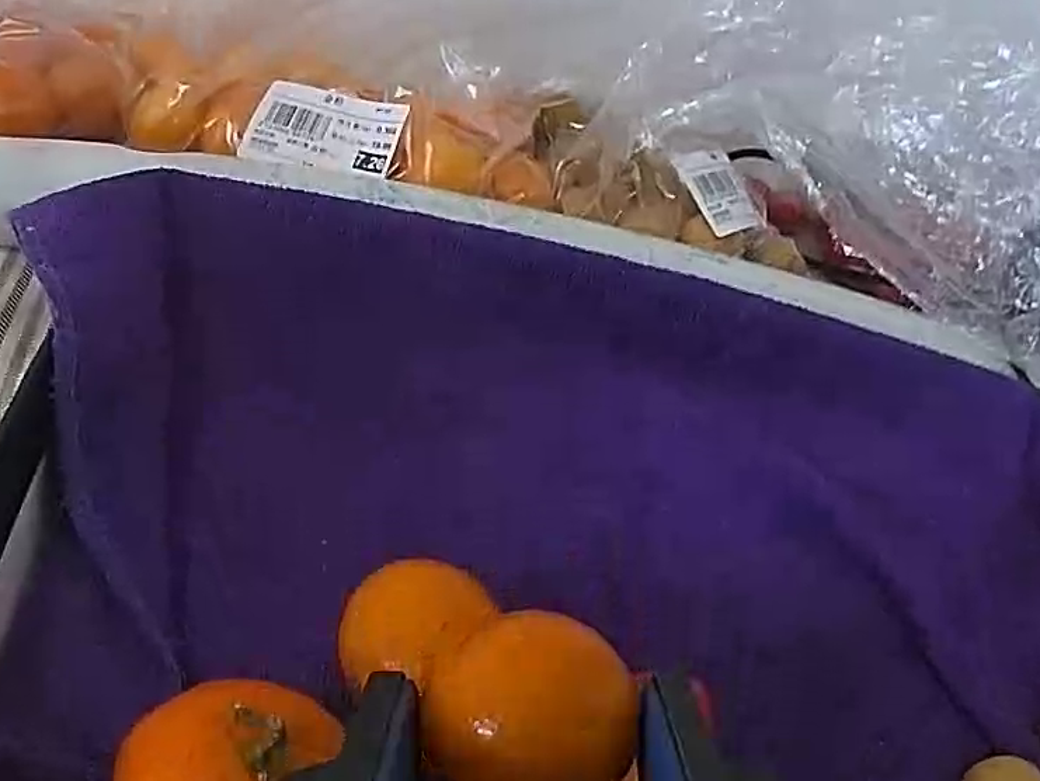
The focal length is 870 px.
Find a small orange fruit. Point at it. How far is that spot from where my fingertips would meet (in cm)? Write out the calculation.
Where the fingertips would meet: pixel (525, 700), depth ≈ 13.1 cm
Small orange fruit: pixel (418, 608), depth ≈ 14.6 cm
Forward = object depth - fingertip depth = 14.6 - 13.1 = 1.5 cm
Right of the fingertips ≈ -1.8 cm
Down from the fingertips ≈ -1.2 cm
Total distance = sqrt(forward^2 + right^2 + down^2) = sqrt(1.5^2 + (-1.8)^2 + (-1.2)^2) = 2.6 cm
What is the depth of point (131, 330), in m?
0.181
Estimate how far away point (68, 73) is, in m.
0.275
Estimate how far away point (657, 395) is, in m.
0.256
